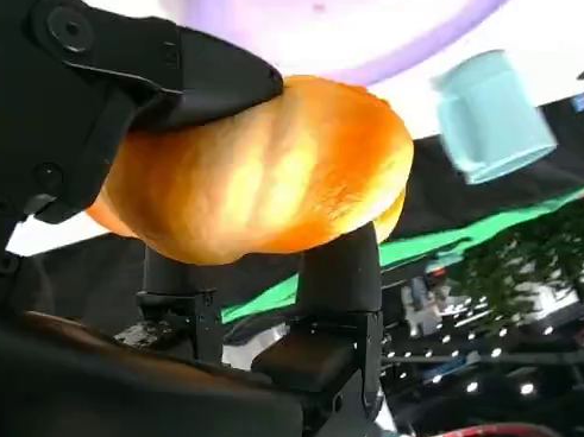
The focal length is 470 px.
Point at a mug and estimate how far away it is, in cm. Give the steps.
Pixel: (495, 132)
Opposite edges: (444, 141), (527, 96)
Apparent size = sqrt((527 - 444)**2 + (141 - 96)**2) = 94 px
Actual size ~ 7.8 cm
Distance from the camera = focal length * actual size / apparent size = 470 * 7.8 / 94 = 39.0 cm
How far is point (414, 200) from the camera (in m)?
0.89
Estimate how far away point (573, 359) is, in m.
4.70
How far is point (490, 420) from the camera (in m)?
5.17
